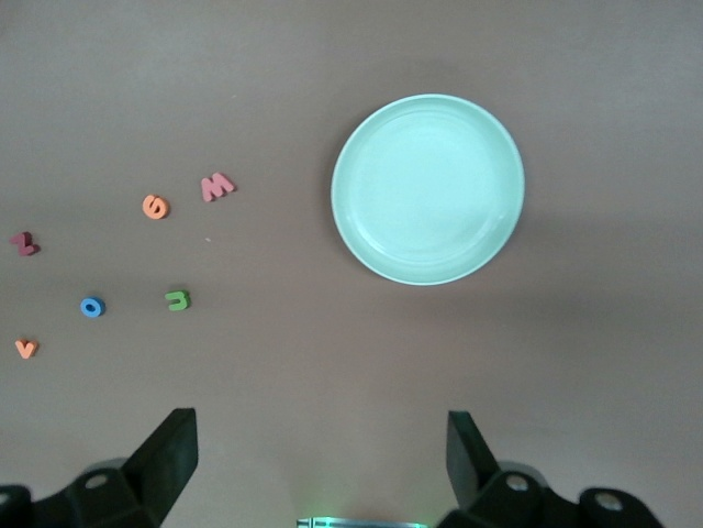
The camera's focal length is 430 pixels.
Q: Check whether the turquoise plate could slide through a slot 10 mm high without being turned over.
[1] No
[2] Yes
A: 1
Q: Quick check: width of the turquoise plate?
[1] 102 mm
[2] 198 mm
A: 2
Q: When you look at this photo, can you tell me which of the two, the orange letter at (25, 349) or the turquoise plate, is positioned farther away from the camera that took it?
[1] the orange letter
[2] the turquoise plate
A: 1
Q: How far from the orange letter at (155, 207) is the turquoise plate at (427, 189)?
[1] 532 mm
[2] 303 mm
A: 2
